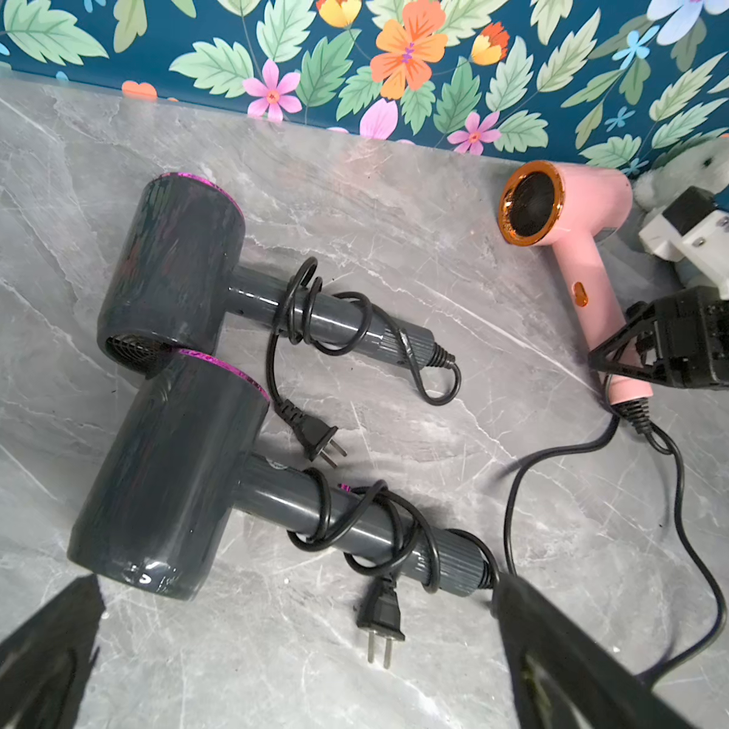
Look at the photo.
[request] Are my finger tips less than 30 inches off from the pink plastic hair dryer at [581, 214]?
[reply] Yep
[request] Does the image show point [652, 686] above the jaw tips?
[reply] Nope
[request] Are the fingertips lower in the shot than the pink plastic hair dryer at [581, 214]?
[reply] Yep
